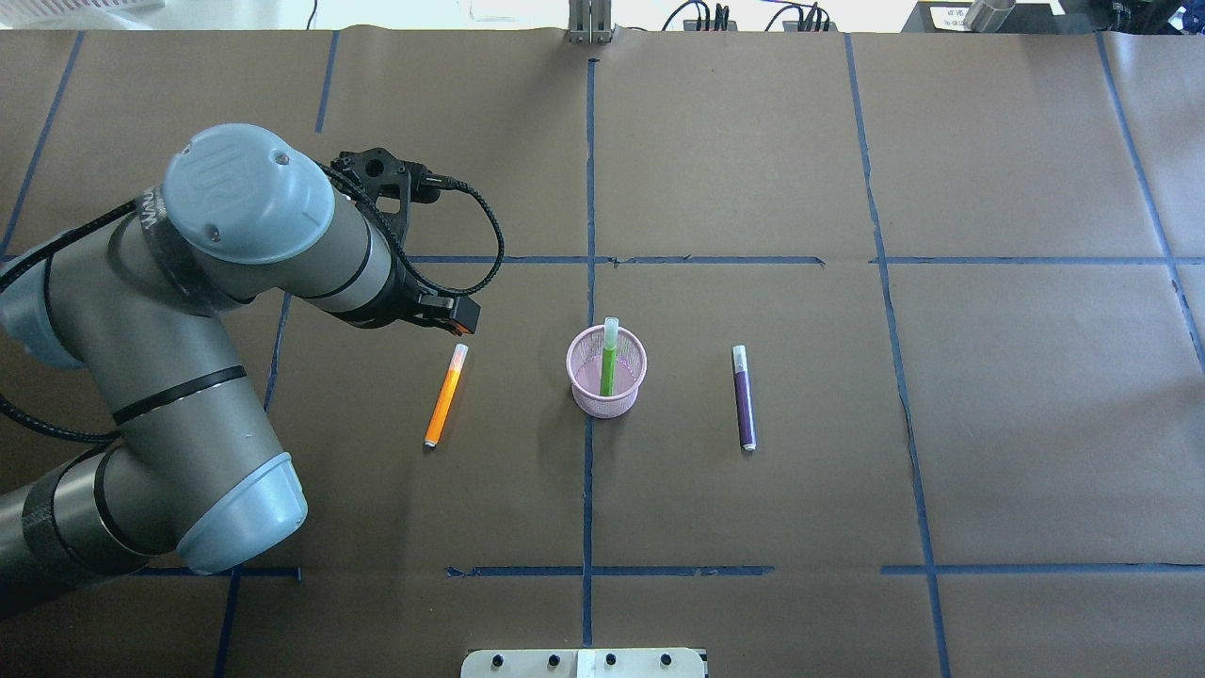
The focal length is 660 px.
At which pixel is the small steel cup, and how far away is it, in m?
(984, 16), 1.077 m
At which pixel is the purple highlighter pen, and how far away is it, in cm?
(740, 353), 85.2 cm
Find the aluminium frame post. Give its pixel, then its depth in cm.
(589, 22), 99.2 cm
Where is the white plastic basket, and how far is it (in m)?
(20, 14), 1.141 m
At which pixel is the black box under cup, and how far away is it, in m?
(1027, 17), 1.108 m
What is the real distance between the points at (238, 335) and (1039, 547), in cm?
101.9
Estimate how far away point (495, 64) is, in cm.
101.7
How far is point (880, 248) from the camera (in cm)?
90.6
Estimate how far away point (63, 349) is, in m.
0.378
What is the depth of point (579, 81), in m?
1.005
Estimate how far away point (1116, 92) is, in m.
1.006
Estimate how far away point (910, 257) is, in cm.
90.1
